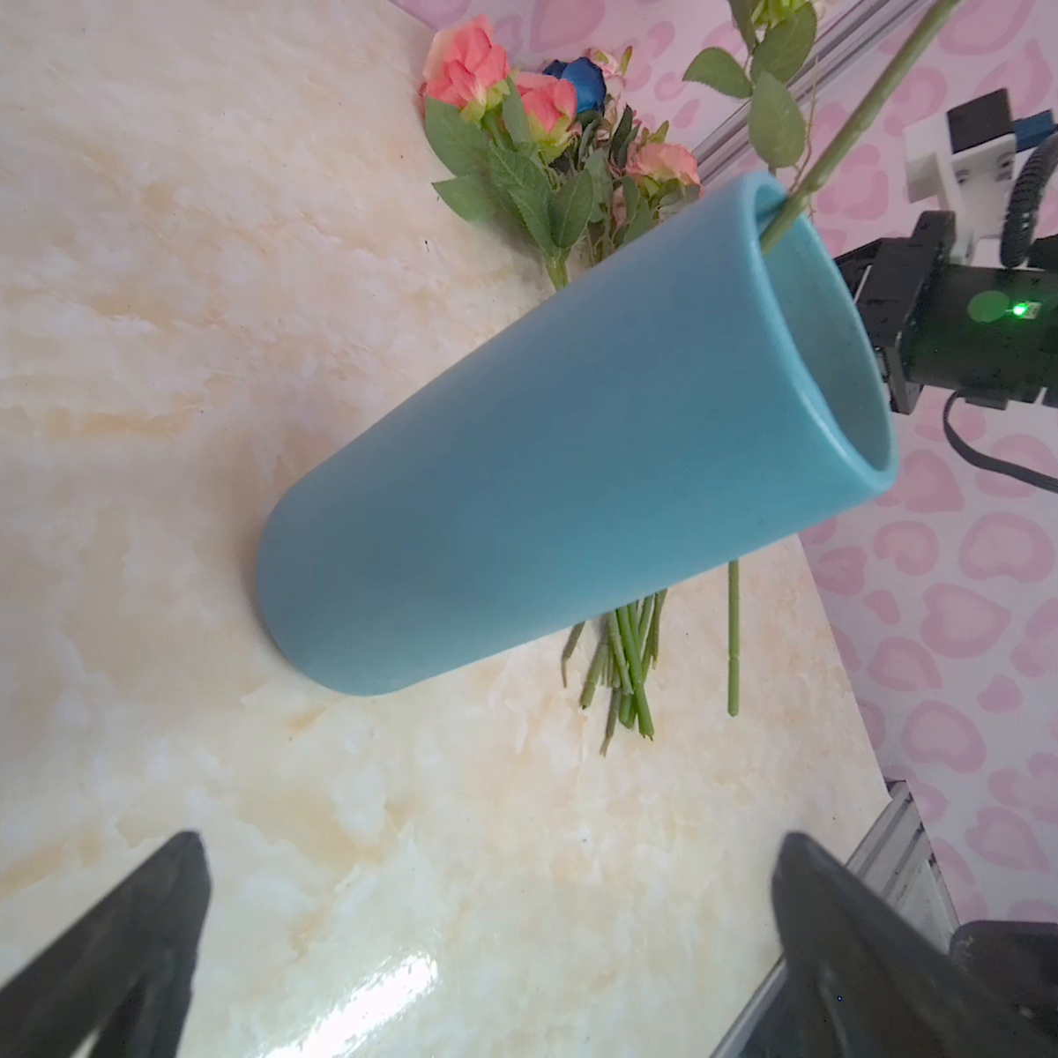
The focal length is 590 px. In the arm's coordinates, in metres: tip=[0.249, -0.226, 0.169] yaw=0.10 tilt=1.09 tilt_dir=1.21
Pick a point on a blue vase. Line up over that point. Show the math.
Blue vase: at (662, 424)
Where the gripper would land: (174, 857)
Offset right in the picture ~ 0.025 m
Offset up in the picture ~ 0.076 m
Picture right, in the arm's axes = (cos(yaw), sin(yaw)) = (cos(0.10), sin(0.10)) = (0.995, 0.100)
Picture up, in the arm's axes = (-sin(yaw), cos(yaw)) = (-0.100, 0.995)
Move = offset right * picture right + offset up * picture up = 0.025 * (0.995, 0.100) + 0.076 * (-0.100, 0.995) = (0.017, 0.078) m
Target = tip + move = (0.249, -0.226) + (0.017, 0.078) = (0.266, -0.148) m
Length of the move = sqrt(0.017**2 + 0.078**2) = 0.080 m
Lined up already (within 0.02 m)? 0.080 >= 0.02, so no
